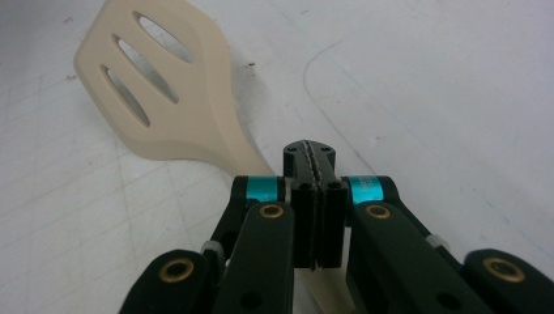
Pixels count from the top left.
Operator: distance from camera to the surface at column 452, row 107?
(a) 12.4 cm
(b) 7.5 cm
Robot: (a)
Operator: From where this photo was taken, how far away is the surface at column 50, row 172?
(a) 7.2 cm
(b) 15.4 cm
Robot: (b)
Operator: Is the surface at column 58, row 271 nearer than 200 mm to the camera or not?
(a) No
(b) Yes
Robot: (b)
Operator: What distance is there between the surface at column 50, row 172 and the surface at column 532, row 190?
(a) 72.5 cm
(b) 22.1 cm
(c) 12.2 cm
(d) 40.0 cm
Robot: (b)
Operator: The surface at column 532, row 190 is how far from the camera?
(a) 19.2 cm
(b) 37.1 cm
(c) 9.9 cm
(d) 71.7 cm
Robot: (c)
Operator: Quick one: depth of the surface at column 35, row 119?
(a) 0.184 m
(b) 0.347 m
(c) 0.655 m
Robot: (a)
